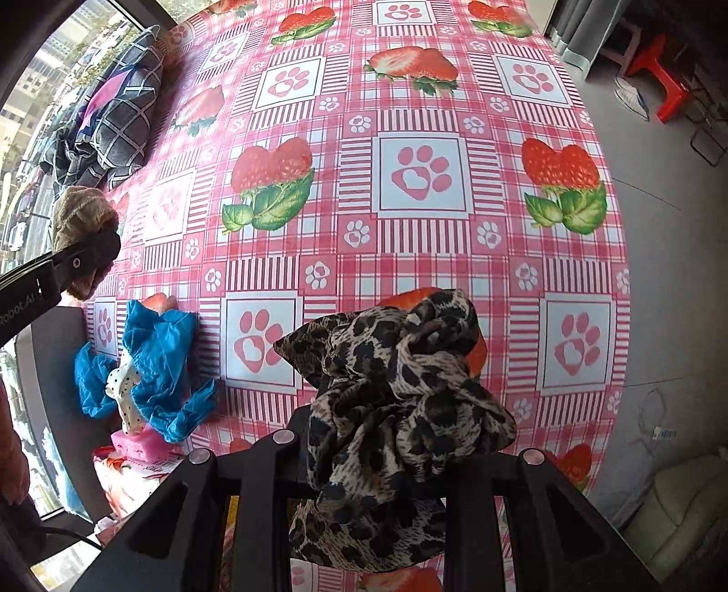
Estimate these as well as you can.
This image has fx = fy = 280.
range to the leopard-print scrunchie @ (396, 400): 7.7 cm
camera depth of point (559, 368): 21.8 cm
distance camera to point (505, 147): 22.4 cm
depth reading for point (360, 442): 6.5 cm
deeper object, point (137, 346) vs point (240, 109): point (240, 109)
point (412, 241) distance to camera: 23.5 cm
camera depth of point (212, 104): 26.1 cm
